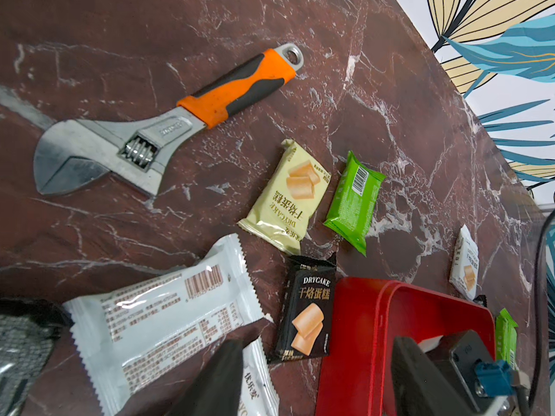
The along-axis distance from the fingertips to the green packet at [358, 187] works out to 18.3 cm.
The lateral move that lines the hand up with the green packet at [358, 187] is 4.1 cm to the right.
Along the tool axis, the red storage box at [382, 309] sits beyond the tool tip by 8.8 cm.
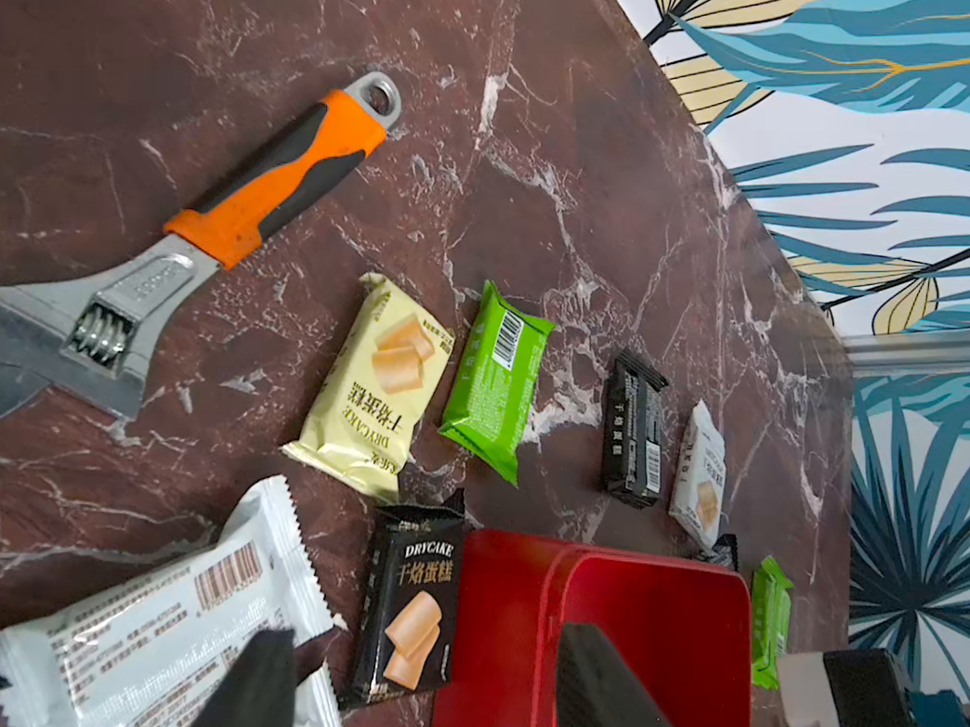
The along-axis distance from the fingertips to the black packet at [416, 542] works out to 11.7 cm.
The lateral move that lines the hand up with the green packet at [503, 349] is 3.9 cm to the right.
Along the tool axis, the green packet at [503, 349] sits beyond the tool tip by 19.7 cm.
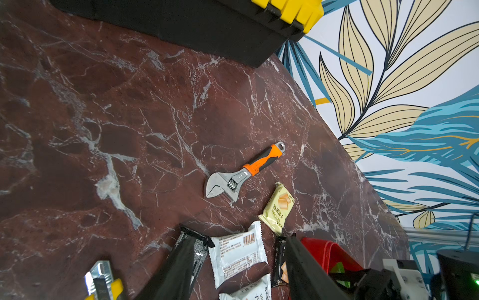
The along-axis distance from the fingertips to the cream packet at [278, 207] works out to 16.3 cm.
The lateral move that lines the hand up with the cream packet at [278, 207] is 7.2 cm to the right.
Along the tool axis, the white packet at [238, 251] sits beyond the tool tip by 9.0 cm.
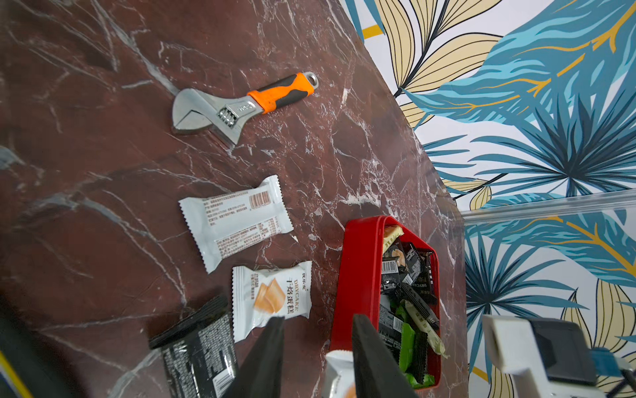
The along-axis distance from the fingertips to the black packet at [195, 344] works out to 3.4 cm.
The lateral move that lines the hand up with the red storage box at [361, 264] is 5.4 cm to the right.
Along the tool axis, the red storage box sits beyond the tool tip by 14.5 cm.
